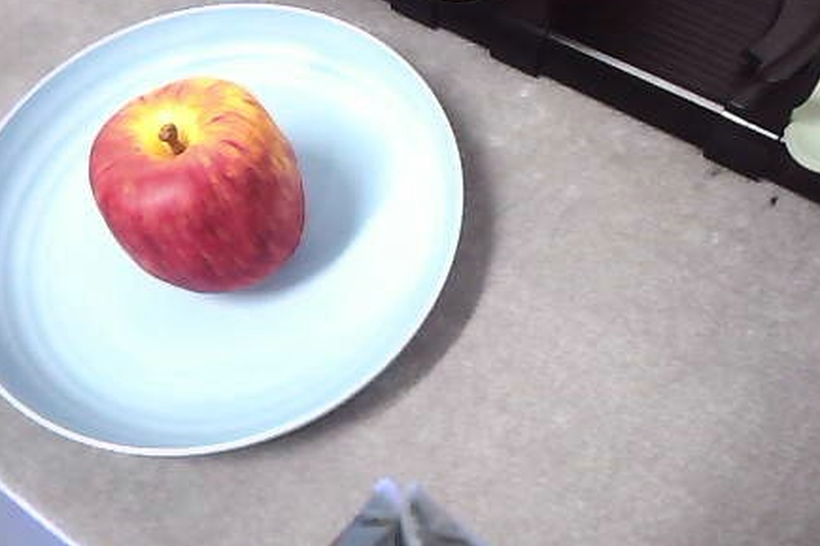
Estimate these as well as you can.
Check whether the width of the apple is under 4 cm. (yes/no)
No.
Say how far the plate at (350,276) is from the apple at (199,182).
7.8 cm.
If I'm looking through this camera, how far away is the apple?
27.2 cm.
